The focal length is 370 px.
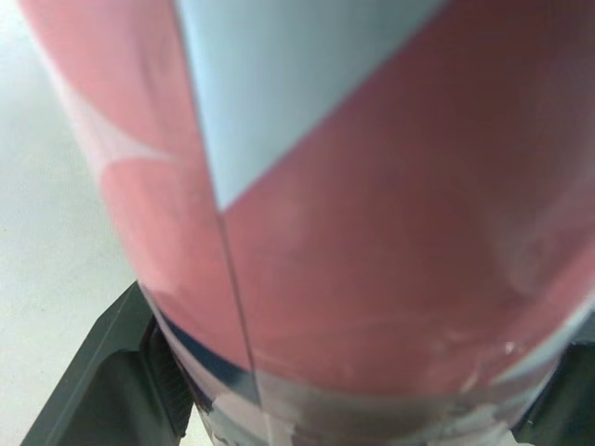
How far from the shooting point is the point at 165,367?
0.217 feet

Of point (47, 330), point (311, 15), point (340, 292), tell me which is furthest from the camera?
point (47, 330)

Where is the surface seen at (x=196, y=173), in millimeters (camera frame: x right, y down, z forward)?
(-18, -9, 66)

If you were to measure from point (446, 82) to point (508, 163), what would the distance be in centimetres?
1.2

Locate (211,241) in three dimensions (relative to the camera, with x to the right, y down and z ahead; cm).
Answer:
(-1.0, 0.2, 4.2)

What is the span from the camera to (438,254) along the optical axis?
4.1cm

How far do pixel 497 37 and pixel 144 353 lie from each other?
67 mm

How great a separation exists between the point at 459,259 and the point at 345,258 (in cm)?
1.4

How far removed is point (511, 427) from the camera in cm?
7.6

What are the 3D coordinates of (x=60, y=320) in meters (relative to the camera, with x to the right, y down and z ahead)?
(-0.077, 0.032, 0.117)

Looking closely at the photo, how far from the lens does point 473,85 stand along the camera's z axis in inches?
1.63

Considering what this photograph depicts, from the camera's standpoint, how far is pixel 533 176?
0.04 metres

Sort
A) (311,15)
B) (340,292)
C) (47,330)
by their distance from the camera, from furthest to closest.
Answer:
(47,330) → (311,15) → (340,292)

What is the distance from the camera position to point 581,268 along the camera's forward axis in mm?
50

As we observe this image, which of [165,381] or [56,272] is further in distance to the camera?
[56,272]

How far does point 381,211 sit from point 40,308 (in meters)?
0.12

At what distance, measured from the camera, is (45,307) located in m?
0.12

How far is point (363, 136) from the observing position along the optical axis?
4.2cm

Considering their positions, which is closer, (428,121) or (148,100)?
(428,121)

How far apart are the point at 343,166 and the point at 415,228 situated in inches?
0.41

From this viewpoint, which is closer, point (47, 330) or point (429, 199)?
point (429, 199)

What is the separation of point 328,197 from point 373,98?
13 mm

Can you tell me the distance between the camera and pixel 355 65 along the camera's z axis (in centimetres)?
4.1
